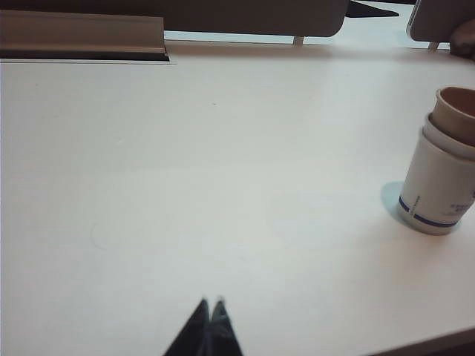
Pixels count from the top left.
You're looking through the wrist camera. How would you move to aim straight at the plain brown kraft paper cup at [454, 110]? Answer: Right by 16.6 centimetres; up by 0.1 centimetres.
In this image, how far are the gripper's fingertips from the white cup at [438, 194]? Answer: About 26.3 centimetres.
Tell me whether the jaws would still fall short of the plain brown kraft paper cup at [454, 110] once pushed 30 centimetres along their axis. Answer yes or no. Answer: No.
